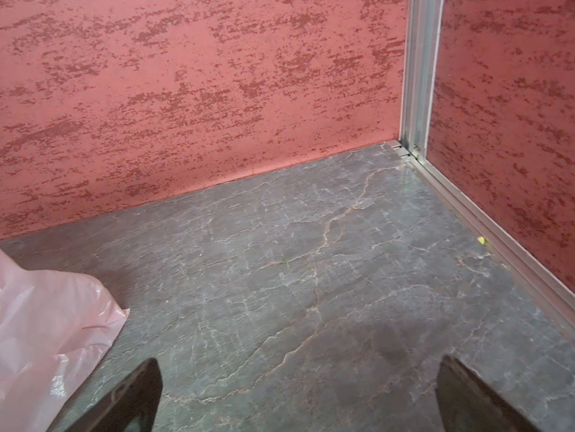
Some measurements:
Distance from the fingertips to the pale-pink plastic bag @ column 6, row 332: 23.2 cm.
